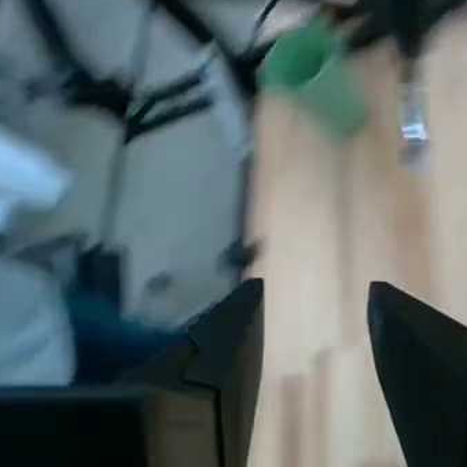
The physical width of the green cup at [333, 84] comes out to 7.2 cm.
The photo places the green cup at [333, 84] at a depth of 46.6 cm.
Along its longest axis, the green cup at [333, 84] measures 12.5 cm.
